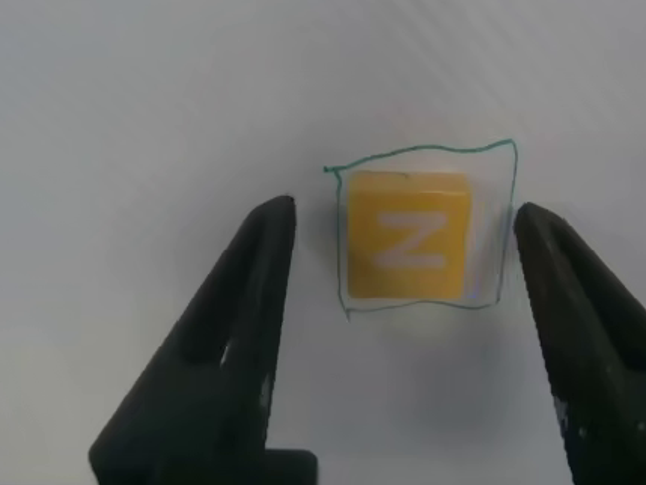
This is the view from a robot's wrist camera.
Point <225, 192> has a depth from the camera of 13.4 cm.
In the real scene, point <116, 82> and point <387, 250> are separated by 7.9 cm, point to point.
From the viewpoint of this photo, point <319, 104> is 12.3 cm away.
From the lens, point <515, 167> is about 12.6 cm away.
